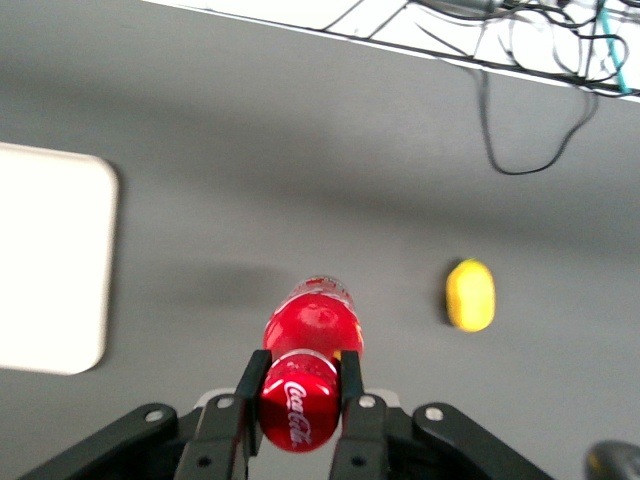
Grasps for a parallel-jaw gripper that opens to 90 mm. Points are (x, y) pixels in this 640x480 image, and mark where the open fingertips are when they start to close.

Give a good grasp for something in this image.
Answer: [[432, 299], [497, 294]]

